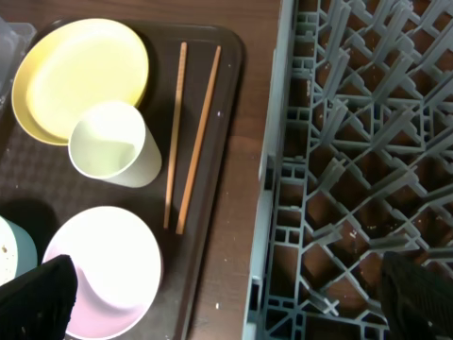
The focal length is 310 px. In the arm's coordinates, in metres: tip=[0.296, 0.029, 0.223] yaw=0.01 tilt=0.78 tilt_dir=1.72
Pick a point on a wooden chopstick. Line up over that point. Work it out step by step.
Wooden chopstick: pixel (218, 51)
Spot straight below the gripper: (245, 278)
Gap right in the image ≈ -0.034 m
Gap up in the image ≈ 0.271 m
Image right, in the arm's axes = (cos(yaw), sin(yaw)) = (cos(0.01), sin(0.01)) = (1.000, 0.010)
Image up, in the arm's axes = (-sin(yaw), cos(yaw)) = (-0.010, 1.000)
Move = gap right × image right + gap up × image up = -0.034 × (1.000, 0.010) + 0.271 × (-0.010, 1.000) = (-0.037, 0.271) m
Goal = tip + move = (0.296, 0.029) + (-0.037, 0.271) = (0.259, 0.300) m
Distance to move = √((-0.037)² + 0.271²) = 0.274 m
Already lined up (within 0.02 m)? 0.274 ≥ 0.02, so no
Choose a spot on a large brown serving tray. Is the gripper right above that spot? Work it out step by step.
Large brown serving tray: pixel (27, 184)
Spot straight below the gripper: (245, 278)
Gap right in the image ≈ -0.271 m
Gap up in the image ≈ 0.106 m
Image right, in the arm's axes = (cos(yaw), sin(yaw)) = (cos(0.01), sin(0.01)) = (1.000, 0.010)
Image up, in the arm's axes = (-sin(yaw), cos(yaw)) = (-0.010, 1.000)
Move = gap right × image right + gap up × image up = -0.271 × (1.000, 0.010) + 0.106 × (-0.010, 1.000) = (-0.272, 0.103) m
Goal = tip + move = (0.296, 0.029) + (-0.272, 0.103) = (0.024, 0.132) m
Distance to move = √((-0.272)² + 0.103²) = 0.291 m
Lined up (within 0.02 m)? 0.291 ≥ 0.02, so no
